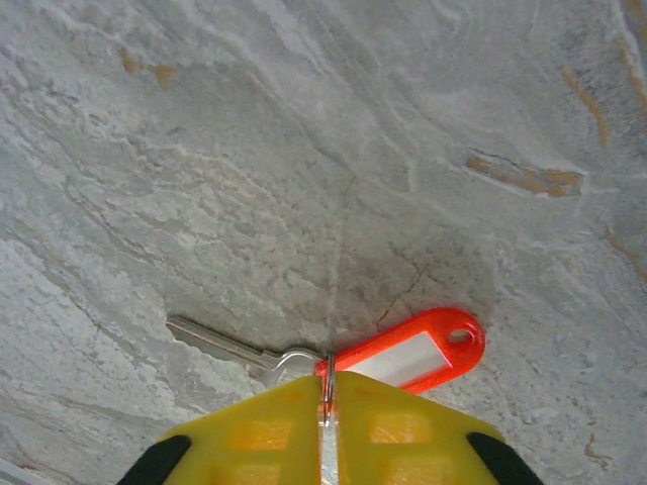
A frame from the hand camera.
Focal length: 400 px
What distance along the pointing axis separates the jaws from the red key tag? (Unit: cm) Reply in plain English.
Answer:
1.2 cm from the fingertips.
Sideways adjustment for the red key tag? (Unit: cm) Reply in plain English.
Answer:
It comes to 2.6 cm to the right.
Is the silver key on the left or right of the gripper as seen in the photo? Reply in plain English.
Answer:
I'm going with left.
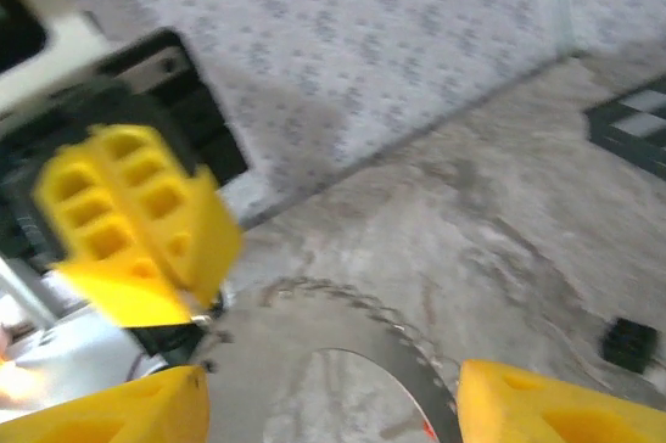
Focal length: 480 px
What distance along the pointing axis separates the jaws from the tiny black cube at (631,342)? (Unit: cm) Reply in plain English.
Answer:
20.5 cm from the fingertips.
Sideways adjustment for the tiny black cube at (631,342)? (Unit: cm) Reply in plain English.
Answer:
It comes to 22.7 cm to the right.
